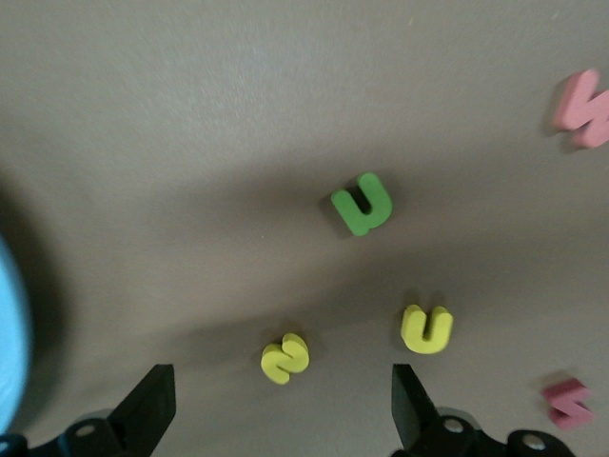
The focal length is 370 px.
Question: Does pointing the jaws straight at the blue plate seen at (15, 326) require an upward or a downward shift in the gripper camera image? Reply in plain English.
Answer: It's up.

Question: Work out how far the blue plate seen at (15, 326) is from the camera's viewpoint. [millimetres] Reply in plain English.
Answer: Its depth is about 152 millimetres.

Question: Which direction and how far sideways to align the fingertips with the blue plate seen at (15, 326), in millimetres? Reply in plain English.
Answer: For the blue plate seen at (15, 326): 111 millimetres left.

